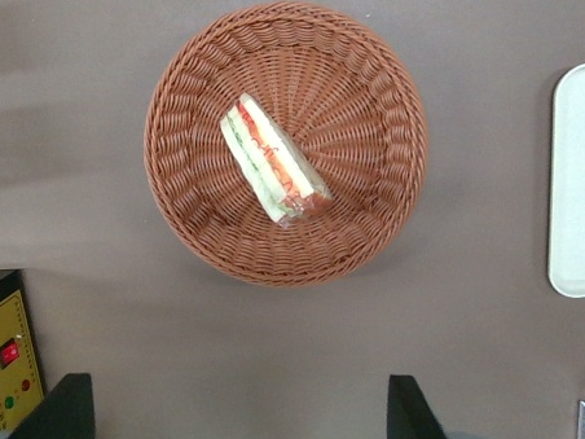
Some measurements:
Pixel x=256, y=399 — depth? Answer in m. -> approx. 0.659 metres
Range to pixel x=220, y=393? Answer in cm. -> approx. 65.9 centimetres
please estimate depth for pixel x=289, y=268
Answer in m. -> approx. 0.563 metres
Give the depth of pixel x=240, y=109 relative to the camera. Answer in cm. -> approx. 51.8 centimetres
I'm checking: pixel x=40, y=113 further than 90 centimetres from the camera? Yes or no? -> no
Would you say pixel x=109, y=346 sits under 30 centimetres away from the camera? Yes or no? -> no
